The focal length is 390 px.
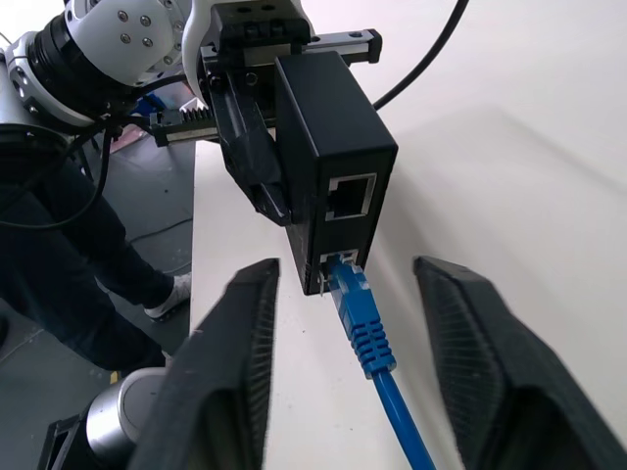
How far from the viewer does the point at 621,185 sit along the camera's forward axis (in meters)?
0.195

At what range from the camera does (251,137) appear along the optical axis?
12.0cm

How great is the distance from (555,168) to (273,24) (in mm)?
175

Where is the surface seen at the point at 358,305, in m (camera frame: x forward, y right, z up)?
(0.112, 0.014, -0.021)

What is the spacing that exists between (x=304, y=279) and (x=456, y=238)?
0.379ft

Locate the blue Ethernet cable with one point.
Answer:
(365,327)

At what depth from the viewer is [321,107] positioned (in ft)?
0.329

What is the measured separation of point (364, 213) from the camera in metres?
0.104

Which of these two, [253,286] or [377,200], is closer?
[253,286]

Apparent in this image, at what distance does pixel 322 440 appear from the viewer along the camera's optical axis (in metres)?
0.160

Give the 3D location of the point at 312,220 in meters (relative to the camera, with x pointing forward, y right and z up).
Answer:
(0.103, 0.001, 0.004)

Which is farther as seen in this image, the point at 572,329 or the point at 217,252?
the point at 217,252

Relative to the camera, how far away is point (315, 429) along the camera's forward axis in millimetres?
164

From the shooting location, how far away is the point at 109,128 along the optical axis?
0.820ft

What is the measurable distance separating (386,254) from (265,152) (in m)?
0.115

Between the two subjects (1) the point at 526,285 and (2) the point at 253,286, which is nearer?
(2) the point at 253,286

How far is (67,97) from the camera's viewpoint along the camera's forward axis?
0.222 meters

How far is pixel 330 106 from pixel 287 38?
4.7 cm
